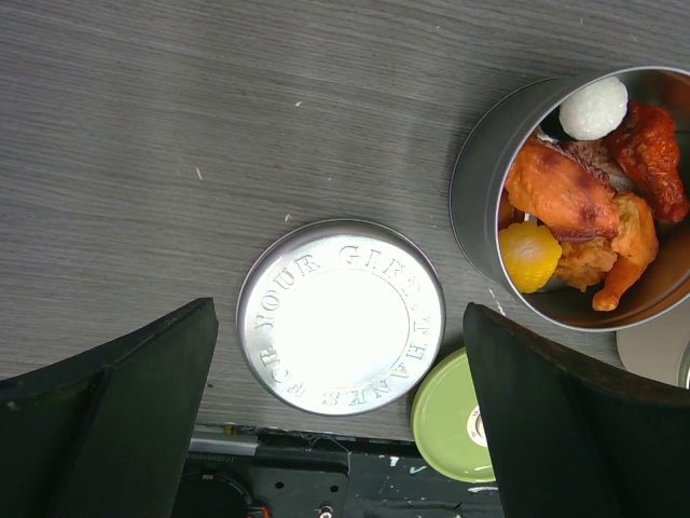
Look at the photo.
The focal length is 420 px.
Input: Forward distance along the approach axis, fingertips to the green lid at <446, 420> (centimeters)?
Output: 2.0 cm
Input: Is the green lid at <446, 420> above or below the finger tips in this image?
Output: Below
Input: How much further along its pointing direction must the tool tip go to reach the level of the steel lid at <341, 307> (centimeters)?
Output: 6.1 cm
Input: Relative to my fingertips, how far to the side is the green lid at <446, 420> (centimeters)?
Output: 7.4 cm to the right
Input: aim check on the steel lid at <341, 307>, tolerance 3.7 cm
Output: No
